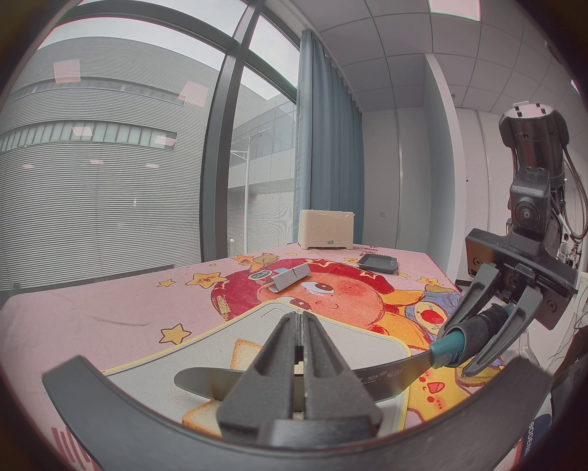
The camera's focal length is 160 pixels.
depth from camera for the surface at <324, 323>
(A) 58.4 cm
(B) 103.1 cm
(C) 18.7 cm
(D) 33.0 cm

(C) 18.7 cm

Checking: how far is the surface at <260, 96> from my camera right now?
(A) 47.1 cm
(B) 130.9 cm
(C) 66.2 cm
(D) 93.1 cm

(D) 93.1 cm

Which object lies further away from the lens, the surface at <430, 149> or the surface at <235, 354>?
(A) the surface at <430, 149>
(B) the surface at <235, 354>

(A) the surface at <430, 149>

What's the depth of the surface at <228, 141> in this frame?
(A) 216.4 cm
(B) 102.0 cm
(C) 70.0 cm
(D) 148.6 cm

(C) 70.0 cm

I'm wondering how far the surface at <235, 354> is from the surface at <430, 149>.
(A) 2786.8 cm
(B) 1375.6 cm
(C) 335.1 cm
(D) 679.0 cm

(C) 335.1 cm

